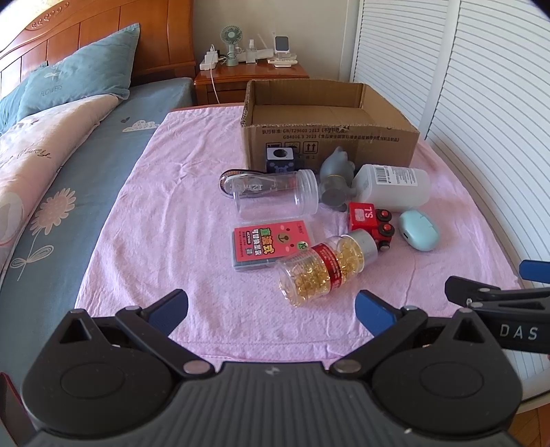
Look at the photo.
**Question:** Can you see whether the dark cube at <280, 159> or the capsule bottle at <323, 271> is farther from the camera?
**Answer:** The dark cube

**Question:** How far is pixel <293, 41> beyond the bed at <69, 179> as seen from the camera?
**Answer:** 0.591 m

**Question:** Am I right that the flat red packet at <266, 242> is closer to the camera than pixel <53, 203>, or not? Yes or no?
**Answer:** Yes

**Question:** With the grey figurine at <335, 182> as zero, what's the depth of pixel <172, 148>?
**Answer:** 0.126 m

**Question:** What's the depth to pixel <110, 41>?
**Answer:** 0.711 m

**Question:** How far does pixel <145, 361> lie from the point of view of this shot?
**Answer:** 0.057 m

